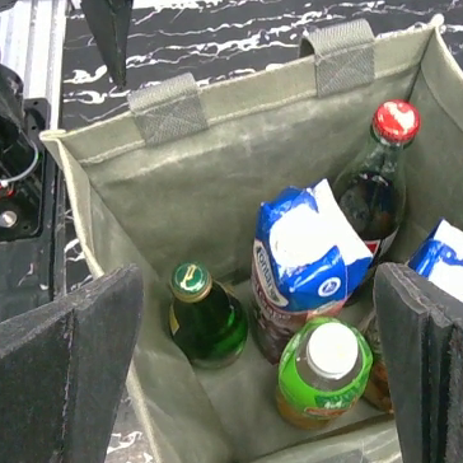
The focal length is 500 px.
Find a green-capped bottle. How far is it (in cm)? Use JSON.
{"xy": [324, 369], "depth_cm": 29.4}
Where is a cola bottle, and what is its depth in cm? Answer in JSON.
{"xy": [369, 188], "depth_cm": 35.3}
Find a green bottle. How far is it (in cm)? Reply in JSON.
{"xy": [207, 319], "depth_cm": 39.4}
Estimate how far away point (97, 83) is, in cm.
66.6
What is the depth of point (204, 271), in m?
0.352
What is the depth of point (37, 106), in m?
0.639
